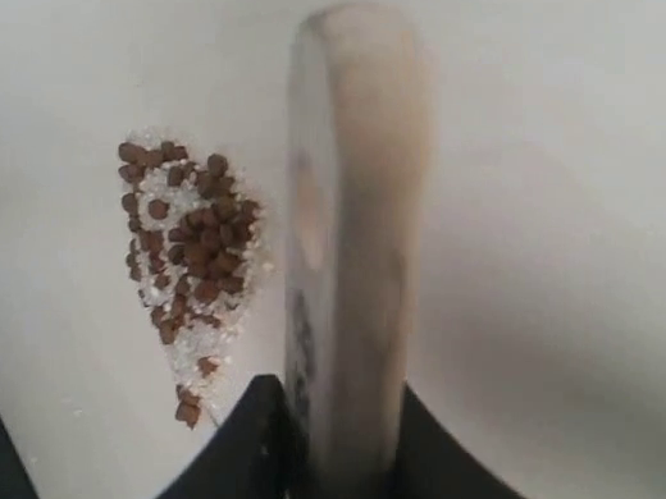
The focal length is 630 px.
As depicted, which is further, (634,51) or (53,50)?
(53,50)

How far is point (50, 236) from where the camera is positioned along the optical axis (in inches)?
13.97

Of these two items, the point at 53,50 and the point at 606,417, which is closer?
the point at 606,417

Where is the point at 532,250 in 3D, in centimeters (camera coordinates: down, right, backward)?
(0.0, 4.0, -12.8)

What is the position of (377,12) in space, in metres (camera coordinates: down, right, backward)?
(-0.056, 0.010, -0.148)

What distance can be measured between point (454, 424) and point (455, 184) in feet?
0.184

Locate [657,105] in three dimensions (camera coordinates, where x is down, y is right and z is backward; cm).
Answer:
(-2.4, 5.4, -10.7)

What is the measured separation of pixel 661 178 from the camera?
0.354ft

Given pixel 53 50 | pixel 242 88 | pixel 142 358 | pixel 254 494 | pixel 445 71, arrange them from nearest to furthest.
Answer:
1. pixel 254 494
2. pixel 445 71
3. pixel 242 88
4. pixel 142 358
5. pixel 53 50

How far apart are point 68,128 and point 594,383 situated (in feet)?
0.902

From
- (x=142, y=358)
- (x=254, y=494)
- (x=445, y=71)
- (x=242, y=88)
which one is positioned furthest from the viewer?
(x=142, y=358)

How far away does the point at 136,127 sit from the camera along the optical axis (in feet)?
0.831

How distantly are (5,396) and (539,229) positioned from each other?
490 millimetres

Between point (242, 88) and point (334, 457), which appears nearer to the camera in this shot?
point (334, 457)

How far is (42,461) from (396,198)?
1.274 feet

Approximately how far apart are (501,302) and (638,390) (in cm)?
3.0

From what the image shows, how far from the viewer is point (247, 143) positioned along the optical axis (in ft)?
0.637

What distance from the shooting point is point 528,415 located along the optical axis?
0.440 feet

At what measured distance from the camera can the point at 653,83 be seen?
0.350ft

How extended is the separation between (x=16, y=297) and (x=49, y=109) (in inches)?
6.44

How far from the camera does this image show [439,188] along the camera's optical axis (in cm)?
14.2

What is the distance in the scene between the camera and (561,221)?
0.401 feet

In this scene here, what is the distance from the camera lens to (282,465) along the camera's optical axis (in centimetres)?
8.5
